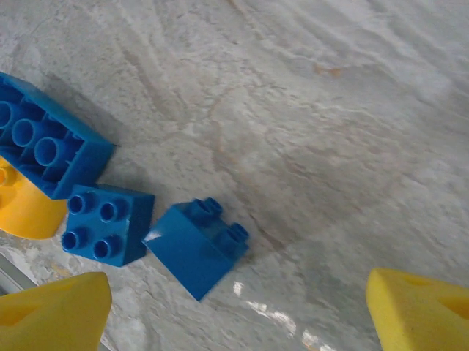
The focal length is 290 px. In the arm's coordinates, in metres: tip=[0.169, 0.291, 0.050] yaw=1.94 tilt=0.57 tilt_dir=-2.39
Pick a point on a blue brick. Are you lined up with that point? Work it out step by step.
Blue brick: pixel (46, 142)
Spot straight below the gripper: (257, 260)
Error right in the picture ≈ -0.091 m
Error up in the picture ≈ 0.056 m
Picture right, in the arm's axes = (cos(yaw), sin(yaw)) = (cos(1.94), sin(1.94)) = (-0.361, 0.933)
Picture up, in the arm's axes = (-sin(yaw), cos(yaw)) = (-0.933, -0.361)
Move = error right × picture right + error up × picture up = -0.091 × (-0.361, 0.933) + 0.056 × (-0.933, -0.361) = (-0.019, -0.105) m
Target = tip + move = (0.169, 0.291) + (-0.019, -0.105) = (0.150, 0.186) m
Length of the move = √((-0.019)² + (-0.105)²) = 0.107 m
Lined up (within 0.02 m)? 0.107 ≥ 0.02, so no
